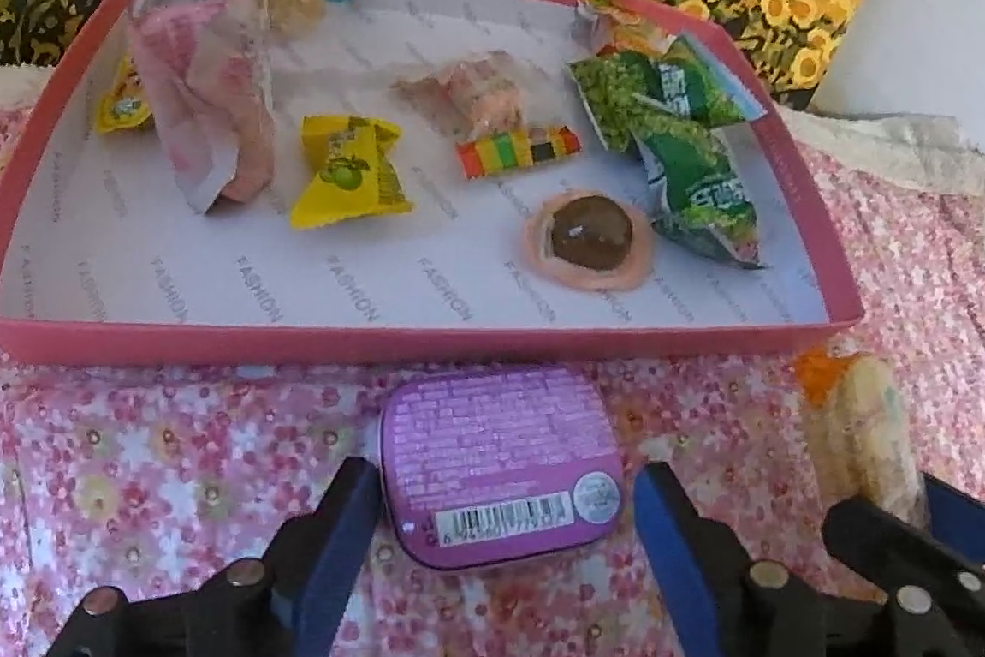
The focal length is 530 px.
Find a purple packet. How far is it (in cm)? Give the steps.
Pixel: (498, 466)
Endpoints: (383, 481), (618, 449)
Size in pixels = √((618 − 383)² + (481 − 449)²) = 237 px
True size ≈ 5.7 cm
Depth = focal length × true size / size in pixels = 530 × 5.7 / 237 = 12.7 cm
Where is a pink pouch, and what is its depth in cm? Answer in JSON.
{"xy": [193, 25], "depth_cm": 8.3}
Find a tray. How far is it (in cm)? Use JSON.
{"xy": [94, 265], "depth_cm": 11.8}
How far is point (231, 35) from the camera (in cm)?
9.1
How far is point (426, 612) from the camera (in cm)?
11.3
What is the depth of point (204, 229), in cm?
13.3
